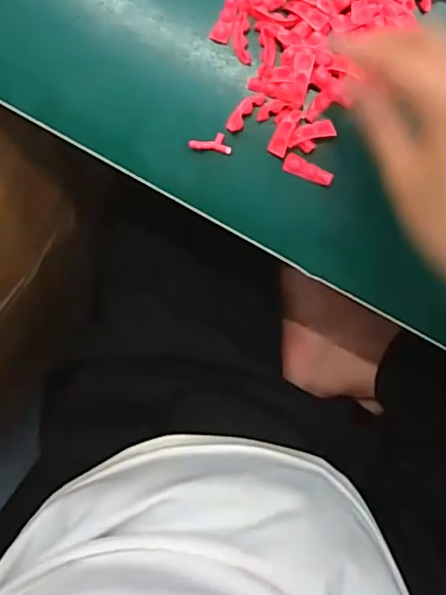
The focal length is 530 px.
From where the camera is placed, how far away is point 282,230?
1.038 ft

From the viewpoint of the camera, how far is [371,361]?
0.49 metres

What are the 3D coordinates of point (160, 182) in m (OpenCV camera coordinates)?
(-0.035, -0.071, 0.315)

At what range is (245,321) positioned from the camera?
1.578 feet

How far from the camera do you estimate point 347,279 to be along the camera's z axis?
31.3cm

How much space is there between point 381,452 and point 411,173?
36.8 centimetres

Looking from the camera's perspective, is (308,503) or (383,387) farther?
(383,387)

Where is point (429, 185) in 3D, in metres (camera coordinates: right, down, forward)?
(0.087, -0.047, 0.205)

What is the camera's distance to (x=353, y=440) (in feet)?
1.68

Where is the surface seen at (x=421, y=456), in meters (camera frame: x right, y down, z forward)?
(0.188, 0.140, 0.510)

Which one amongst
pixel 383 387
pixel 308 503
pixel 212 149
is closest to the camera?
pixel 212 149

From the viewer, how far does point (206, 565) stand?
0.35 m

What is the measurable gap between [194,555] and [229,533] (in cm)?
2.3

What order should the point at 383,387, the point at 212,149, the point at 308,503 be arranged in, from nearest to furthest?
the point at 212,149
the point at 308,503
the point at 383,387

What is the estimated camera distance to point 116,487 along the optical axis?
0.40 m

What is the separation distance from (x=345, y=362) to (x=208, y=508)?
0.18 meters

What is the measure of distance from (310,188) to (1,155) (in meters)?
0.24

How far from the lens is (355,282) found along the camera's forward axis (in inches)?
12.31

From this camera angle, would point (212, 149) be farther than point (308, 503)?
No

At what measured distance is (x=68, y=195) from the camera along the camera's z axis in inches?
21.11

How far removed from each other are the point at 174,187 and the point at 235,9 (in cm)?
11.4

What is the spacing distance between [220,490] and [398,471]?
212 millimetres
